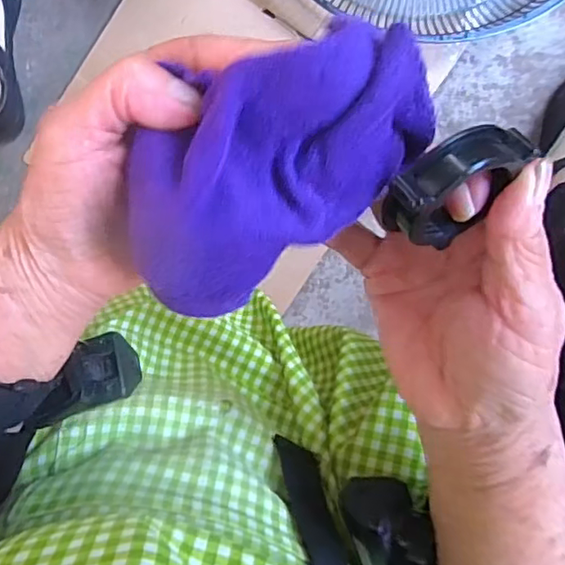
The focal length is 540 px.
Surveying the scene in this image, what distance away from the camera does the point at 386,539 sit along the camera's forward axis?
29.9cm

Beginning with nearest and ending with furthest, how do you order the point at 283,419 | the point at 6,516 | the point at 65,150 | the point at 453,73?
the point at 65,150 → the point at 6,516 → the point at 283,419 → the point at 453,73

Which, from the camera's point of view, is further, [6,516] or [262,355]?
[262,355]

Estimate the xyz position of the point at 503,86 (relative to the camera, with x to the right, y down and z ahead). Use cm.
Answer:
(26.0, -24.0, 65.4)

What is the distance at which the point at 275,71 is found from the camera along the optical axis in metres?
0.15

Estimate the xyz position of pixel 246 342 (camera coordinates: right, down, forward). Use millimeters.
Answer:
(-32, 42, 434)

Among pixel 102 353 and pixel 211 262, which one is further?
pixel 102 353

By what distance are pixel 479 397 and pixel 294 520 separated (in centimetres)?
14.1

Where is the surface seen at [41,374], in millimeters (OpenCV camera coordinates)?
(-107, 39, 237)

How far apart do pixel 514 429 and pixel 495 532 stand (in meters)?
0.05

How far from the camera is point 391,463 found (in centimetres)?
35.2

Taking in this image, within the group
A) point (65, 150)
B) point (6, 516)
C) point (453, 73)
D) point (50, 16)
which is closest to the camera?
point (65, 150)

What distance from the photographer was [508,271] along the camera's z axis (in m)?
0.21

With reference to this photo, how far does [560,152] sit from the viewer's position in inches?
24.35

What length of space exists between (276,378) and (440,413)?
19.4cm

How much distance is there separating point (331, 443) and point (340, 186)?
0.775 feet

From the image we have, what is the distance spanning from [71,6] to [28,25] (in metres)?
0.06

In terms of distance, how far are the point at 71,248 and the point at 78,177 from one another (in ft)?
0.11

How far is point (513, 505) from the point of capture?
254mm

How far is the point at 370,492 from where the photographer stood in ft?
1.02

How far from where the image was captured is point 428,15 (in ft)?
1.98

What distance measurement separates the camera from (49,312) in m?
0.21
